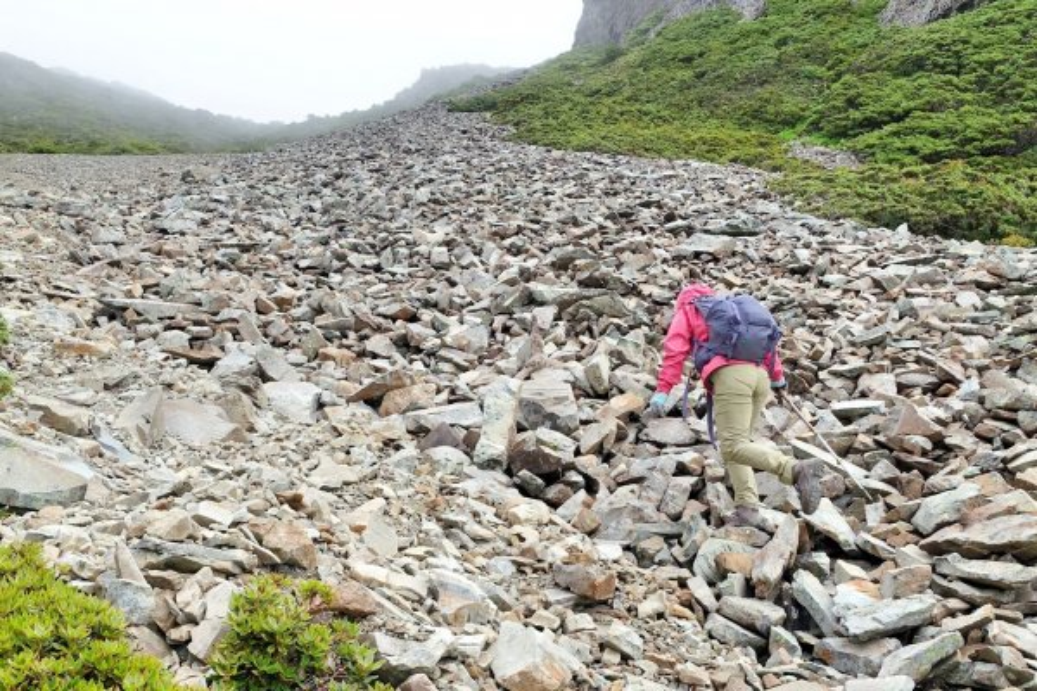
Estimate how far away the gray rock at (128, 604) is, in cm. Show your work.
Edge pixels: (102, 594), (155, 595)
Real size ≈ 29.4 cm
Apparent size = √((155 − 102)² + (595 − 594)²) = 53 px
Focal length ≈ 720 px
Depth = focal length × real size ÷ apparent size = 720 × 29.4 ÷ 53 = 399.4 cm
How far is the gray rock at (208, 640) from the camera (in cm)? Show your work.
Edge pixels: (224, 617), (196, 659)
Real size ≈ 27.8 cm
Apparent size = √((224 − 196)² + (659 − 617)²) = 50 px
Depth = focal length × real size ÷ apparent size = 720 × 27.8 ÷ 50 = 400.3 cm
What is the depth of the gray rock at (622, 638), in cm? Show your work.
Edge pixels: (602, 631), (643, 654)
Real size ≈ 32.5 cm
Apparent size = √((643 − 602)² + (654 − 631)²) = 47 px
Depth = focal length × real size ÷ apparent size = 720 × 32.5 ÷ 47 = 497.9 cm
